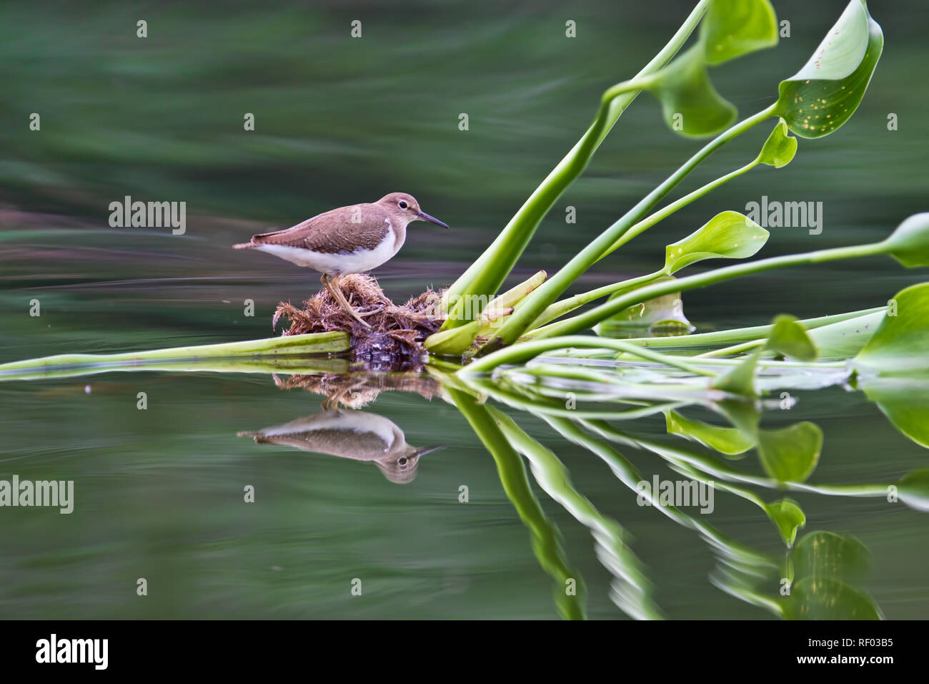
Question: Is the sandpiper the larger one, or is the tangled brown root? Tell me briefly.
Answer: It's the sandpiper.

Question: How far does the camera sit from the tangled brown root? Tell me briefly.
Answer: It's 118.0 centimeters away.

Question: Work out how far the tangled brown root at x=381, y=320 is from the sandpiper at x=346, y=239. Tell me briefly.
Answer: Straight line: 8.5 centimeters.

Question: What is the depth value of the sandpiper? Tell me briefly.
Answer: I'd say 114.5 centimeters.

